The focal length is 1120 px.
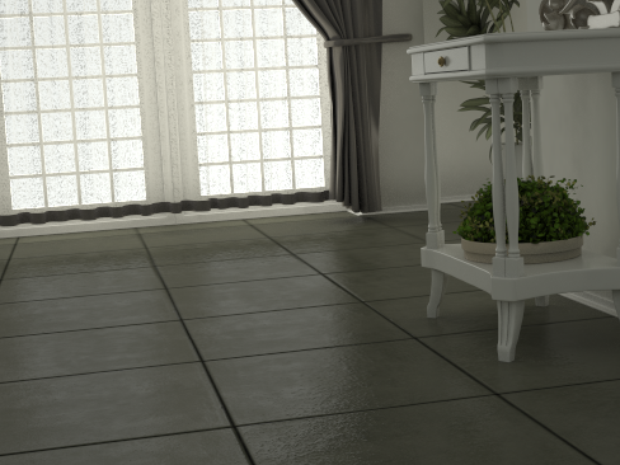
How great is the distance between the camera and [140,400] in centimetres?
262

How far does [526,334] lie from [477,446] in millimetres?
951

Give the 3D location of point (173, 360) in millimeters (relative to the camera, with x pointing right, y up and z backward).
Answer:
(-362, -339, -3004)

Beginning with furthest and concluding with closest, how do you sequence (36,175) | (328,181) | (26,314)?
(328,181)
(36,175)
(26,314)

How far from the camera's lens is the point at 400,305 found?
355 cm

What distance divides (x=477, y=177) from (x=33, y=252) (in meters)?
2.62

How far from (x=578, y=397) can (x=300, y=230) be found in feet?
10.8

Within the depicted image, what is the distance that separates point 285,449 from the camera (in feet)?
7.22

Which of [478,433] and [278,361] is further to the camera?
[278,361]

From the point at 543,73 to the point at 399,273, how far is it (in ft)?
5.25

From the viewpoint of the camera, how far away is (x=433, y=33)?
6433mm

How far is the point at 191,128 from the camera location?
583 cm

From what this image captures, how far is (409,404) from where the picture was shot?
245 cm

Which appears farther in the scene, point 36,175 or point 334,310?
point 36,175

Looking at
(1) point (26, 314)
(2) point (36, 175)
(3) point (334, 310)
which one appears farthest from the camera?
(2) point (36, 175)

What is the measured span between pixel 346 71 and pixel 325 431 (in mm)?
3629

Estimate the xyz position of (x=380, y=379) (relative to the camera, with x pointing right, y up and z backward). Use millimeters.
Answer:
(168, -349, -2675)

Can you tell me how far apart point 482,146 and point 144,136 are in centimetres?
203

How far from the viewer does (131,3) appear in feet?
18.7

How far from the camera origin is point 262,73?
5858mm

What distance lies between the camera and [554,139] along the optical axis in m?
3.58

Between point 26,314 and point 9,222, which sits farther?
point 9,222

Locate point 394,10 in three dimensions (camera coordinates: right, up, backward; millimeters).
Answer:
(460, 1207, -6067)
